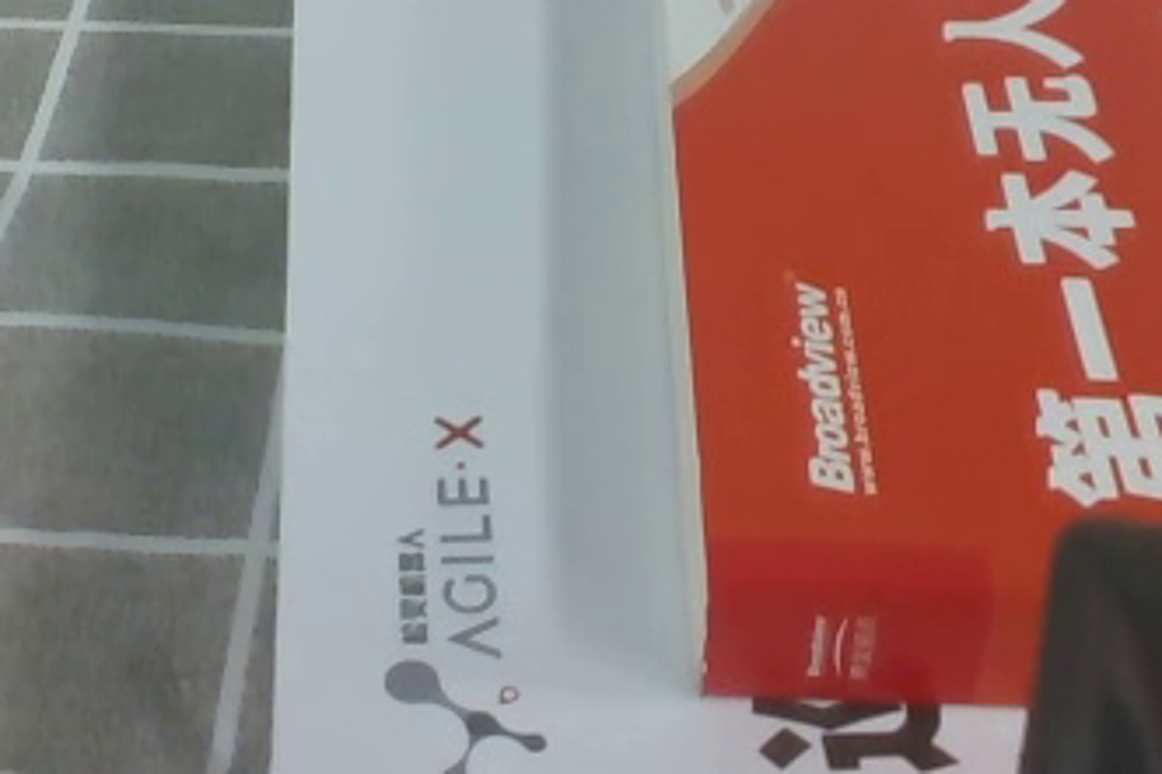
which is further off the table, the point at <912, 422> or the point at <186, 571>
The point at <912, 422>
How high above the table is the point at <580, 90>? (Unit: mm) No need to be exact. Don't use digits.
Forty-one millimetres
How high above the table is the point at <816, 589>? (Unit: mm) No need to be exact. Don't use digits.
Fifty-three millimetres
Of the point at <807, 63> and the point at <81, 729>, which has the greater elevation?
The point at <807, 63>
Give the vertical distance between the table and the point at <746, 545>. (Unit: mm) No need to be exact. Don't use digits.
Fifty-four millimetres
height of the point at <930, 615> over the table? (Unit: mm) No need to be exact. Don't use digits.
Fifty-one millimetres
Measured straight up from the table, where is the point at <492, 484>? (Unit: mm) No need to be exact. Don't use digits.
Forty millimetres
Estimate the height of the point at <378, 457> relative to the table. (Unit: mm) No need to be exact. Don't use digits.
Forty millimetres
